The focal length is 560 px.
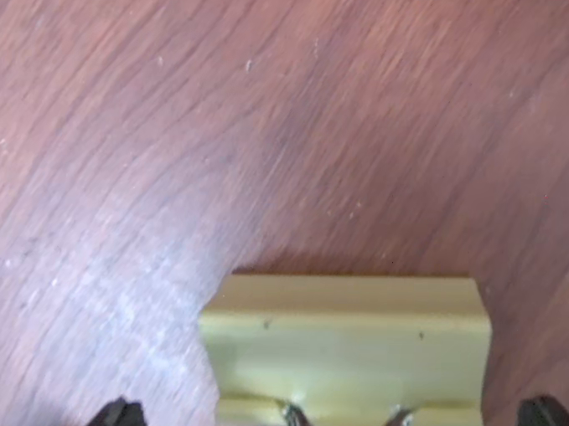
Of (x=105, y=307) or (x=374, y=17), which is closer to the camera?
(x=374, y=17)

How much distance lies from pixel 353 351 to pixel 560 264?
4.4 centimetres

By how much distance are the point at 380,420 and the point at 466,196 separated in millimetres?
44

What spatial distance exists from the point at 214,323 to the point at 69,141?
1.86 inches

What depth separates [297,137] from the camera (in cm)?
11.4

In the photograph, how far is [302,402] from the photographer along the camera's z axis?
0.117 m

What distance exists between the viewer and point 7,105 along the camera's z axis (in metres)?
0.124

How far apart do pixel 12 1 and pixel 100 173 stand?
0.127 ft

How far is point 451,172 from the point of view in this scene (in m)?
0.109

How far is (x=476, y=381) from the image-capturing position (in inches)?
4.17

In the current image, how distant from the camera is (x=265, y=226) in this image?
118mm

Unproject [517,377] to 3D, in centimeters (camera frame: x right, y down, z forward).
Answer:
(4.7, 3.0, 11.4)

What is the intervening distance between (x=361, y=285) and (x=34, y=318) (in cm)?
7.1

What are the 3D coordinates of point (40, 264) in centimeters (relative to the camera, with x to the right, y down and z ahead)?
(-5.1, 0.9, 12.9)

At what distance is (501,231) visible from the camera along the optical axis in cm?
11.0

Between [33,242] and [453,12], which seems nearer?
[453,12]

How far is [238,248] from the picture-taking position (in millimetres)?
120

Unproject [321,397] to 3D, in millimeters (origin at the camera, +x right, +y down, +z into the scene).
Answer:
(8, 32, 115)

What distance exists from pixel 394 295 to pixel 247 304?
28mm

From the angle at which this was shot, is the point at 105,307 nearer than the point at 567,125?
No

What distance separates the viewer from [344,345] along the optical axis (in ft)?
0.349
